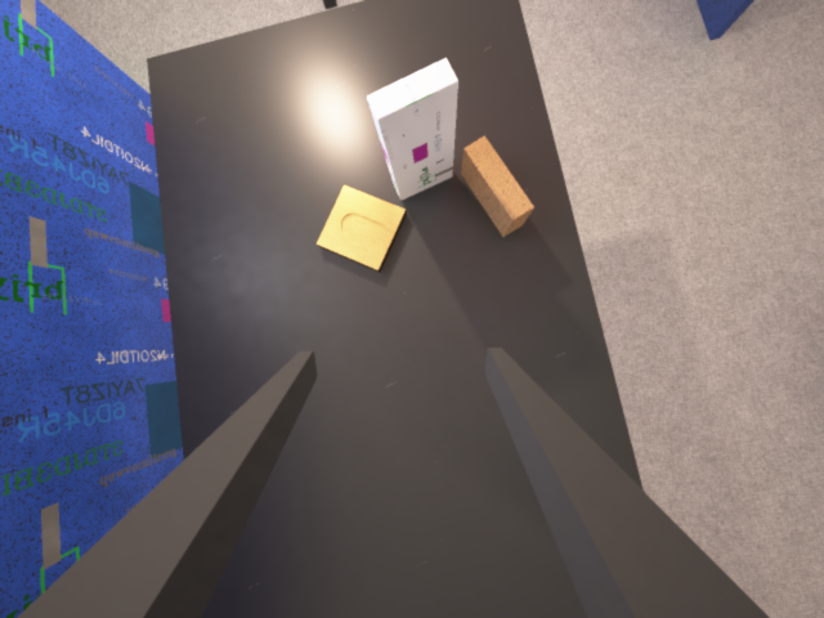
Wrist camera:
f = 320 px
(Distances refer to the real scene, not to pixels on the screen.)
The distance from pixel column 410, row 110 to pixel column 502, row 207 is 17 centimetres.
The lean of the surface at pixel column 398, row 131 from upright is 0°.
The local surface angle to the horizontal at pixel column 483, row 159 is 0°.
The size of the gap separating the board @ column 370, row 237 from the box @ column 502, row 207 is 10 centimetres.
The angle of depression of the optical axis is 82°.
